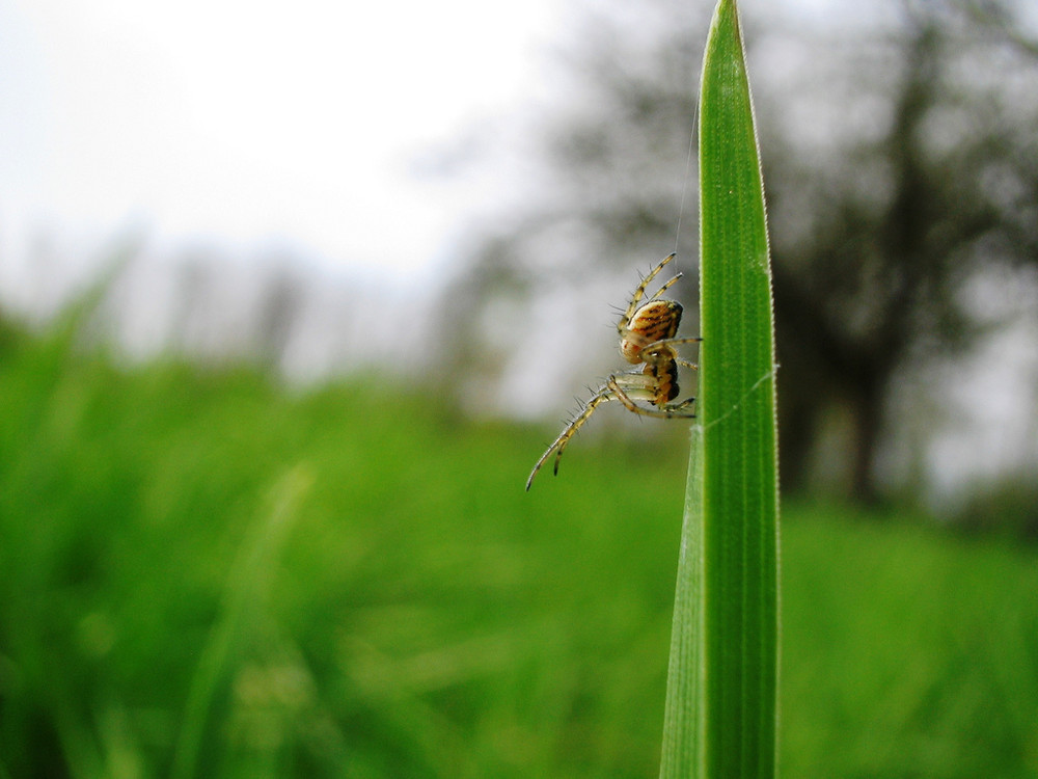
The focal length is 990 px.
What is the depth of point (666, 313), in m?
0.055
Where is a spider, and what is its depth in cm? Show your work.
Position in the image: (645, 351)
Edges: (528, 490), (680, 274)
Span in pixels = √((680 − 528)² + (490 − 274)²) = 264 px
Actual span ≈ 1.4 cm
Distance from the camera = focal length × actual span ÷ span in pixels = 990 × 1.4 ÷ 264 = 5.2 cm
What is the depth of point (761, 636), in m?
0.031
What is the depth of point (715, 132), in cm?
3.2
